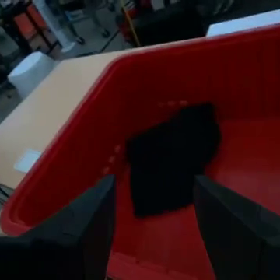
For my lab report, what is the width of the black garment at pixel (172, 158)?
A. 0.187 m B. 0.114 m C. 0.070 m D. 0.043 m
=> A.
